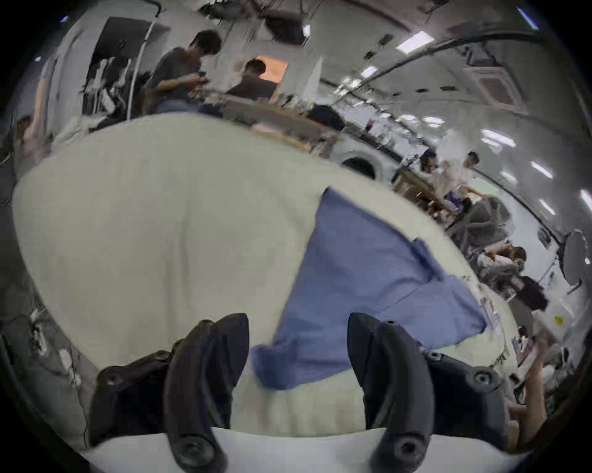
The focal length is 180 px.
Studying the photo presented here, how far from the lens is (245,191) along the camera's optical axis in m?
0.323

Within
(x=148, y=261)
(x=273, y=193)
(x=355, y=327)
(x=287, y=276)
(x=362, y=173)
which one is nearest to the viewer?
(x=355, y=327)

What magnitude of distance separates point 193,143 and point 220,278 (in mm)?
458

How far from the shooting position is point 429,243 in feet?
1.999

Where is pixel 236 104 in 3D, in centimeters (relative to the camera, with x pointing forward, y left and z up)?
(89.6, 39.2, 87.5)

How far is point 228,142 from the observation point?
20.91 inches

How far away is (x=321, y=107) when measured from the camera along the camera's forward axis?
3.456 ft

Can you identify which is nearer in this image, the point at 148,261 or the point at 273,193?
the point at 148,261

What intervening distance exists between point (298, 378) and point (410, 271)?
0.338 metres

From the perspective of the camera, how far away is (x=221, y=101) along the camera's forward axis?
902mm

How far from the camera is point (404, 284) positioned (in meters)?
0.296

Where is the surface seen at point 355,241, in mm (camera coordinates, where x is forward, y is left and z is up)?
(334, -116, -9)

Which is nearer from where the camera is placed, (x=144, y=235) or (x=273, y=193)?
(x=144, y=235)

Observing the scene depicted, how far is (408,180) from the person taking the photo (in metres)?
1.321

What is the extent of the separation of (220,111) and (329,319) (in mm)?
1530

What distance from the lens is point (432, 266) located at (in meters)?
0.379

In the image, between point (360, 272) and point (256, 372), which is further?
point (360, 272)

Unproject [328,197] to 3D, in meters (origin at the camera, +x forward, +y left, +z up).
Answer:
(0.417, -0.078, 0.098)

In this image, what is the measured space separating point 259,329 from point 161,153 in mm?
435

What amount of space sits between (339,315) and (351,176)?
80.5 centimetres

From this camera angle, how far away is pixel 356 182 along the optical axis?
0.791 meters

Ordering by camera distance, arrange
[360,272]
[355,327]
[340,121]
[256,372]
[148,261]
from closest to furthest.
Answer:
[355,327]
[256,372]
[148,261]
[360,272]
[340,121]

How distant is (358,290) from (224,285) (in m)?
0.184
